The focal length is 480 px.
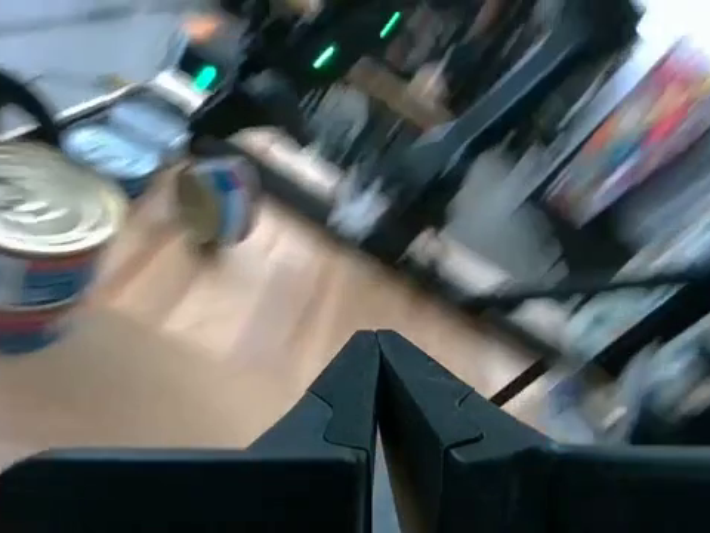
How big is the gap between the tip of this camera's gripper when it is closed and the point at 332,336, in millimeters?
381

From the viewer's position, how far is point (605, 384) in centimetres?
67.4

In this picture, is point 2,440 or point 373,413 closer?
point 373,413

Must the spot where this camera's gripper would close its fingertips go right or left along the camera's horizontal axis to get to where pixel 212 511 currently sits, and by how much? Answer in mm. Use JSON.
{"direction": "left", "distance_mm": 16}

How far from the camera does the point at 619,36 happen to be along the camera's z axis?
0.511m

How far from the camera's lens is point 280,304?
47.9 cm

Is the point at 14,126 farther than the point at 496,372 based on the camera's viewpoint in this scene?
No

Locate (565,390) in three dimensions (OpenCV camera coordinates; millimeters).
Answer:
(271, 159, 625)

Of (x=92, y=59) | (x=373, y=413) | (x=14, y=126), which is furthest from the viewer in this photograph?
(x=92, y=59)

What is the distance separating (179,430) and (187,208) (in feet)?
0.828

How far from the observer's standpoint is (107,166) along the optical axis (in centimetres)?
43.7

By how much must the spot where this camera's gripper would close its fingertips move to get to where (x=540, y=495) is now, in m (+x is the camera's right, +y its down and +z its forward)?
(0.009, -0.002, -0.072)

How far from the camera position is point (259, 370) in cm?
40.1

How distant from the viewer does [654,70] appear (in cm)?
366.7

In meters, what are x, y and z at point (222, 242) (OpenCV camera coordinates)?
(-0.136, -0.025, 0.488)

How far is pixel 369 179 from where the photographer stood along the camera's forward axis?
734mm

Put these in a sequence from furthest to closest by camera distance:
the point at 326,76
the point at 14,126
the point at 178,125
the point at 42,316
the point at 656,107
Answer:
the point at 656,107, the point at 178,125, the point at 14,126, the point at 326,76, the point at 42,316

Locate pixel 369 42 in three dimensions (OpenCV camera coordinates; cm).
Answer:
(1.1, -18.3, 39.3)

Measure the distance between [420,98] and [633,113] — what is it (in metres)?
2.814

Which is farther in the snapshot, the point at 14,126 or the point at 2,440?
the point at 14,126

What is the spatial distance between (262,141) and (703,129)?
132.08 inches

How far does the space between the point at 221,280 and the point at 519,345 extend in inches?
17.32

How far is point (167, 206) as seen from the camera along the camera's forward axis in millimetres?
495

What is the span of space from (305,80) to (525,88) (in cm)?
27.4

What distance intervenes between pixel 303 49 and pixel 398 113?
49.81 inches

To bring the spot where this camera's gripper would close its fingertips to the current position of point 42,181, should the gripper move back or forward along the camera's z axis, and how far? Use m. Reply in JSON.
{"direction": "forward", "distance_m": 0.133}

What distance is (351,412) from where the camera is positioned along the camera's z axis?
0.067 meters
